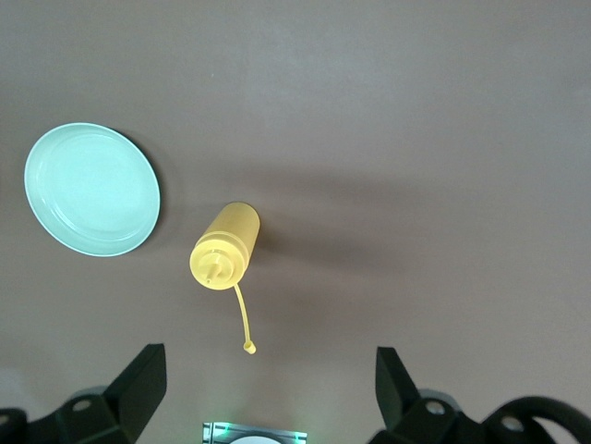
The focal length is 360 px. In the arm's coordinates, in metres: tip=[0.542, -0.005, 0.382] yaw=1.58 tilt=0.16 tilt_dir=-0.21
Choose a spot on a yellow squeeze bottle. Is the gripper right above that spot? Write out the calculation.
Yellow squeeze bottle: pixel (220, 256)
Spot straight below the gripper: (296, 193)
Gap right in the picture ≈ -0.077 m
Gap up in the picture ≈ -0.035 m
Picture right, in the arm's axes = (cos(yaw), sin(yaw)) = (cos(1.58), sin(1.58)) = (-0.009, 1.000)
Picture up, in the arm's axes = (-sin(yaw), cos(yaw)) = (-1.000, -0.009)
Move = gap right · picture right + gap up · picture up = -0.077 · (-0.009, 1.000) + (-0.035) · (-1.000, -0.009) = (0.036, -0.077) m
New position = tip + move = (0.542, -0.005) + (0.036, -0.077) = (0.578, -0.082) m
Length of the move = √(0.036² + (-0.077)²) = 0.085 m
Lined up (within 0.02 m)? 0.085 ≥ 0.02, so no
